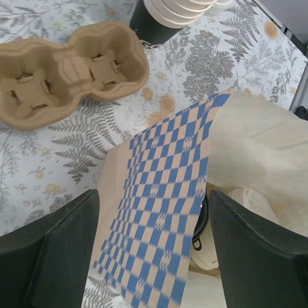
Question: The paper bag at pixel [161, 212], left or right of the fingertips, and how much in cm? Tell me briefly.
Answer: About 0.4 centimeters to the right, I think.

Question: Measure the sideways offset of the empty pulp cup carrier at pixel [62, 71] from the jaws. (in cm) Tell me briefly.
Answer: For the empty pulp cup carrier at pixel [62, 71]: 12.2 centimeters to the left.

